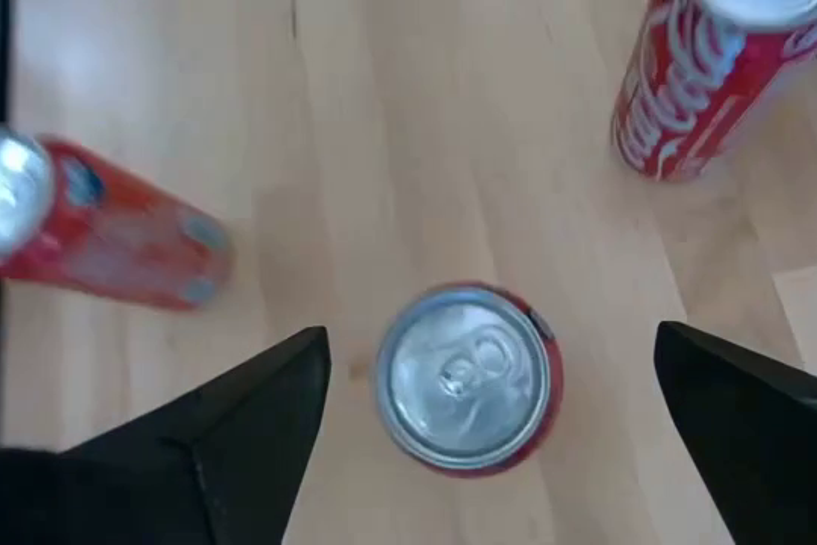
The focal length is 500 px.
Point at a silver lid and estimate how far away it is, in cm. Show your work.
Location: (465, 377)
Edge pixels: (468, 282), (468, 477)
Size in pixels = 477 - 282 = 195 px
Physical size ≈ 5.9 cm
Distance = focal length * physical size / size in pixels = 500 * 5.9 / 195 = 15.1 cm
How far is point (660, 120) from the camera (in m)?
0.224
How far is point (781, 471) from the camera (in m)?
0.072
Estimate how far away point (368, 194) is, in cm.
30.5
